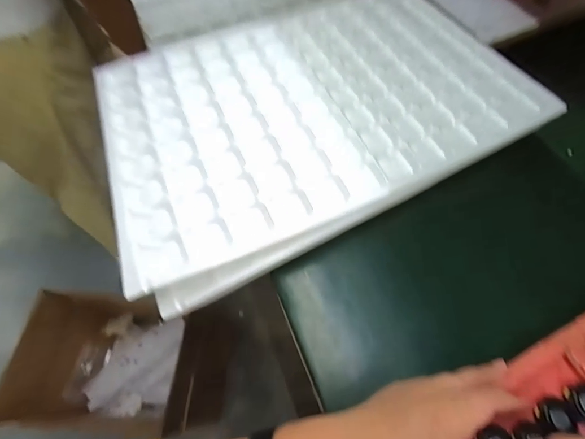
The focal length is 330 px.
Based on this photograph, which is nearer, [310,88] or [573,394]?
[573,394]

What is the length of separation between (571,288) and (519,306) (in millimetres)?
57

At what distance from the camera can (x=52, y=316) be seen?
80.0 centimetres

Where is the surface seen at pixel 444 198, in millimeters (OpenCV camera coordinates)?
(197, -28, 413)

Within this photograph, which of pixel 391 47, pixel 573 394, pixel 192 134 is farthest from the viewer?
pixel 391 47

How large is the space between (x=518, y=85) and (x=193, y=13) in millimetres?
456

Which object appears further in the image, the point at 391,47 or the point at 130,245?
the point at 391,47

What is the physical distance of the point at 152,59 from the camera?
472 mm

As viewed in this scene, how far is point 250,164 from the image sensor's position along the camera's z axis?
1.238ft

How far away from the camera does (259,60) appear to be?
462 millimetres

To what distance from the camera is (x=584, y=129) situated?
1.344 ft

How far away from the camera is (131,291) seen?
0.312 metres

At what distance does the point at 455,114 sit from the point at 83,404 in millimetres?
1107

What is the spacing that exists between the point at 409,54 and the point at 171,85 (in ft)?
1.109

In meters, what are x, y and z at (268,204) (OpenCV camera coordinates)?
(-0.025, -0.017, 0.351)

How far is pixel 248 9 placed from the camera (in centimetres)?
49.2

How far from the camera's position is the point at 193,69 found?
45.8cm

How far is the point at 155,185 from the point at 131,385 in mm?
803

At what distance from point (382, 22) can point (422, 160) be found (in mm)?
271

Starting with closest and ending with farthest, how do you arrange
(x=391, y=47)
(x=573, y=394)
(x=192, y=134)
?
(x=573, y=394)
(x=192, y=134)
(x=391, y=47)

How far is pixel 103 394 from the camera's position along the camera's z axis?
94.9 centimetres

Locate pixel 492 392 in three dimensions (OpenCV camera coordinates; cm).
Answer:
(16.0, 13.7, 26.0)

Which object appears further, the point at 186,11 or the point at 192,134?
the point at 186,11
